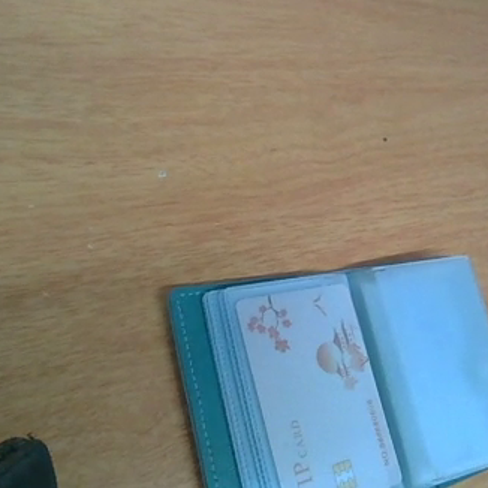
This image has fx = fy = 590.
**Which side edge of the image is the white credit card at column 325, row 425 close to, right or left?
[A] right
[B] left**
A

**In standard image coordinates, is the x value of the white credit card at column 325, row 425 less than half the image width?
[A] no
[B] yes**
A

